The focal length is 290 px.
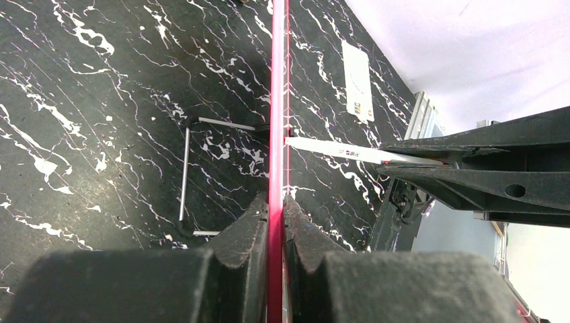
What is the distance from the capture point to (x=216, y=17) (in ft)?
1.482

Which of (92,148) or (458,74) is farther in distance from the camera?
(458,74)

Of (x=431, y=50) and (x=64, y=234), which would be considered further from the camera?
(x=431, y=50)

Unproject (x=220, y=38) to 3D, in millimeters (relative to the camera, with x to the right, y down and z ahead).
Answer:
(-91, -196, 448)

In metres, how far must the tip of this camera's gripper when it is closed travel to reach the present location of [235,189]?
0.263

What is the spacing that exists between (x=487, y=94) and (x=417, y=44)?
229 millimetres

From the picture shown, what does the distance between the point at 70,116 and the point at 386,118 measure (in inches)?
23.90

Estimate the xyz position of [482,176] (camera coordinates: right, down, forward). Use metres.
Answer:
(0.128, 0.008, 0.181)

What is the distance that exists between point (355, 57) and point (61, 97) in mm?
566

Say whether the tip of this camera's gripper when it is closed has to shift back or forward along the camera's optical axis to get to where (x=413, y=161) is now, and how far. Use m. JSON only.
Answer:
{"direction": "forward", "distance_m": 0.059}

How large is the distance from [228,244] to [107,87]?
0.336m

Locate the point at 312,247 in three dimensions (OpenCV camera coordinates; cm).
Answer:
(0.9, 2.2, 7.7)

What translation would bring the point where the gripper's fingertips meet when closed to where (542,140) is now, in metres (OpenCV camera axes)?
(0.156, -0.032, 0.018)

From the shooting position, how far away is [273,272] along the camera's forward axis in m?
0.109

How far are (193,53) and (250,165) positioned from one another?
17.9 centimetres

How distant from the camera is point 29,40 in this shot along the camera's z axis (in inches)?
11.87

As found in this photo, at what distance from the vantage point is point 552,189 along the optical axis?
0.159 meters

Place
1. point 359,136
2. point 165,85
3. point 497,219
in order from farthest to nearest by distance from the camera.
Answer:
point 359,136 → point 165,85 → point 497,219

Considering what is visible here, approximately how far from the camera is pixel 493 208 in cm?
20.3

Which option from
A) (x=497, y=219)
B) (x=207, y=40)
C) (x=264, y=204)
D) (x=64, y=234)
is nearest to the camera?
(x=264, y=204)

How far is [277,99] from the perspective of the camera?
0.137 metres

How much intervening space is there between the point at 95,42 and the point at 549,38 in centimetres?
83.7

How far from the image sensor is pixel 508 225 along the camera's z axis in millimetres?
991

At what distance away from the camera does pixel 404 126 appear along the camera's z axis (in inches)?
28.45

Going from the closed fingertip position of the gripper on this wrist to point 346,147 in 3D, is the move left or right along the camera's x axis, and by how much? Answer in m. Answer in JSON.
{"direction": "right", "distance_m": 0.048}

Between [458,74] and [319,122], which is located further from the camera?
[458,74]

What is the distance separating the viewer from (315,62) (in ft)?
1.881
